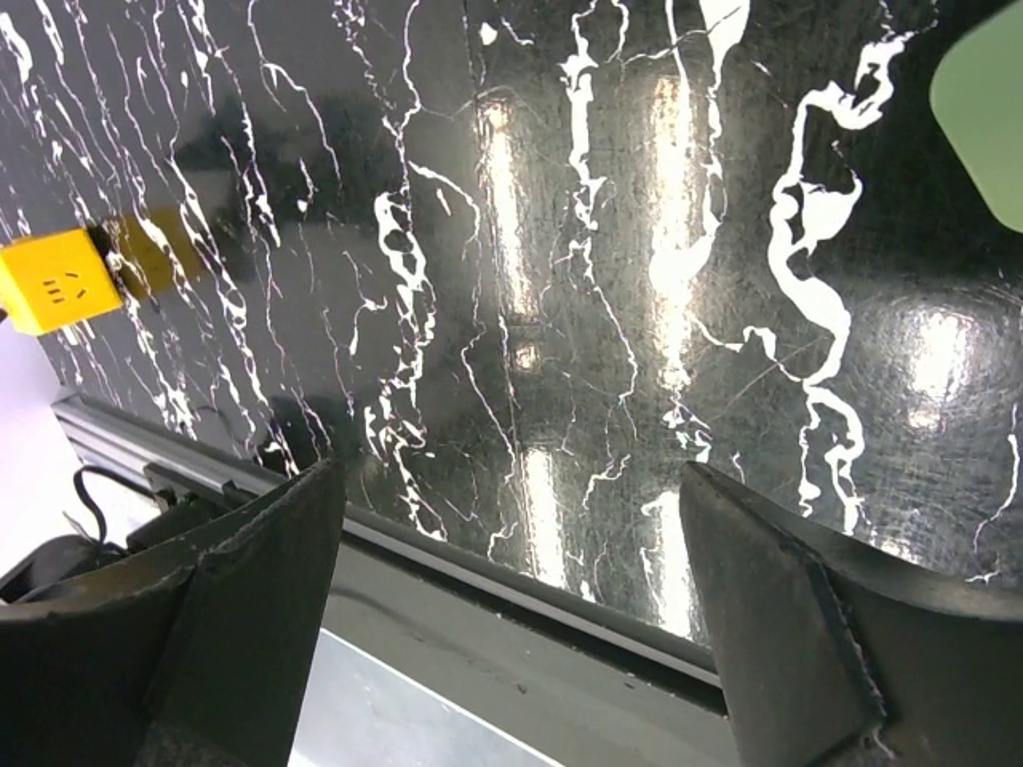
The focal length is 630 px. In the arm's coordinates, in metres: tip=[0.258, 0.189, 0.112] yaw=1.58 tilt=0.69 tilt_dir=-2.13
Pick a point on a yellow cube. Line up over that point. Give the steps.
Yellow cube: pixel (55, 278)
Where the gripper would land: (676, 327)
Gap right in the image ≈ -0.419 m
Gap up in the image ≈ -0.047 m, ignoring height (the point only appears above the landing spot because of the viewpoint)
Image right, in the arm's axes = (cos(yaw), sin(yaw)) = (cos(1.58), sin(1.58)) = (-0.009, 1.000)
Image up, in the arm's axes = (-sin(yaw), cos(yaw)) = (-1.000, -0.009)
Move = gap right · image right + gap up · image up = -0.419 · (-0.009, 1.000) + (-0.047) · (-1.000, -0.009) = (0.051, -0.419) m
New position = tip + move = (0.258, 0.189) + (0.051, -0.419) = (0.309, -0.230) m
Length of the move = √(0.051² + (-0.419)²) = 0.422 m
Lined up before moving (within 0.02 m)? 0.422 ≥ 0.02, so no
